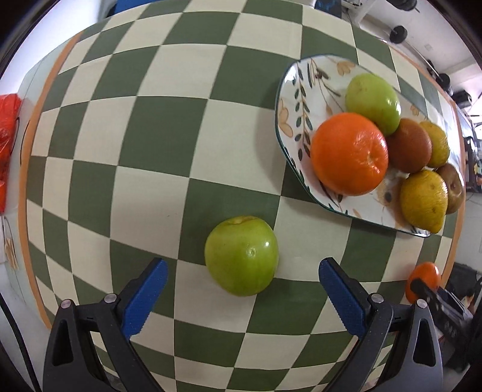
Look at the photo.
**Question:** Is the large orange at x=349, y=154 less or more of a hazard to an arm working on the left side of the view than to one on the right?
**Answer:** Less.

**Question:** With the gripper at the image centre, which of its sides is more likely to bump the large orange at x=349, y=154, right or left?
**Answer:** Right.

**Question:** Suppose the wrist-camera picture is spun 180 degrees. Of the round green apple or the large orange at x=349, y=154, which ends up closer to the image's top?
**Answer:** The round green apple.

